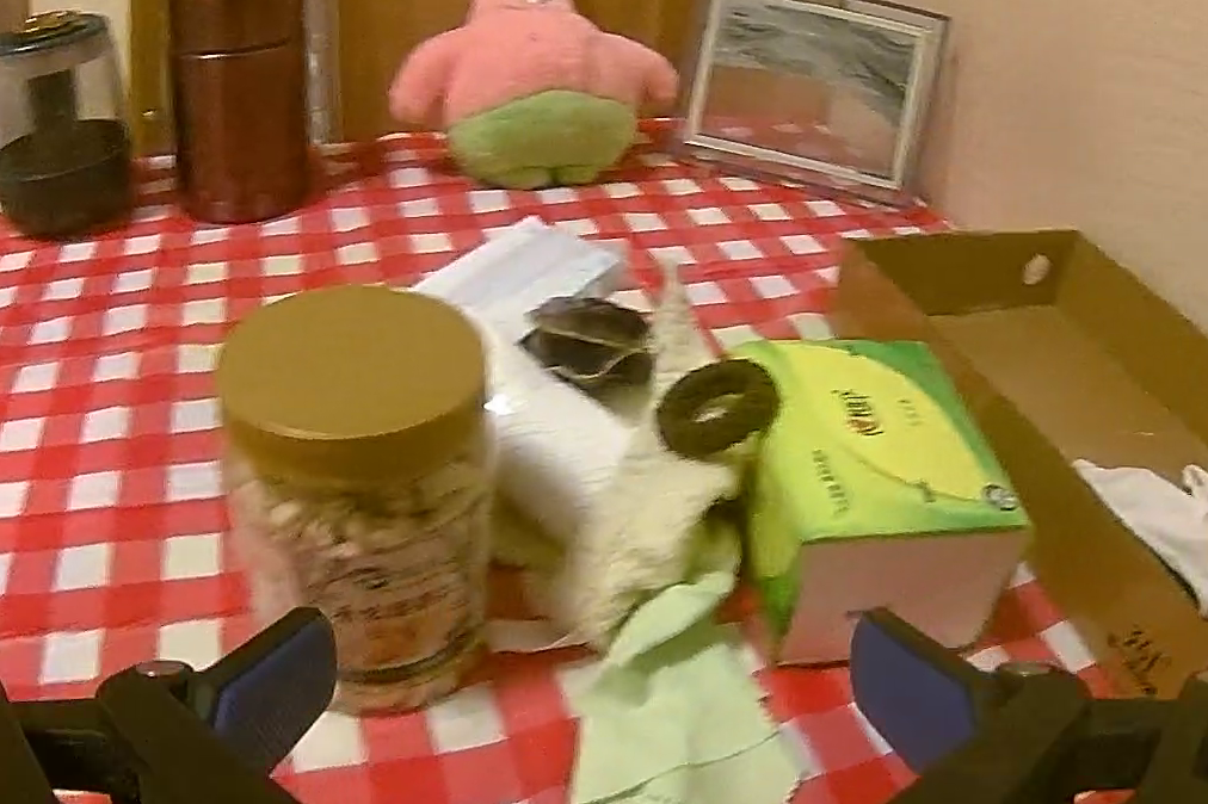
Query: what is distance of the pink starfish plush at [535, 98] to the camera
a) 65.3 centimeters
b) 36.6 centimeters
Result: a
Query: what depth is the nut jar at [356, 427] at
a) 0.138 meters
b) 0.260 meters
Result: b
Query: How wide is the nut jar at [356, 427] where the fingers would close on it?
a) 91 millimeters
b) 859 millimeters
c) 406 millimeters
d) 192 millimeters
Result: a
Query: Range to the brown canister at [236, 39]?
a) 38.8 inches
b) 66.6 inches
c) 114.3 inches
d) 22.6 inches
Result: d
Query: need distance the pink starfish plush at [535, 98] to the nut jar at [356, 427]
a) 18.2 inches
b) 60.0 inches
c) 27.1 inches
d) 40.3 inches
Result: a
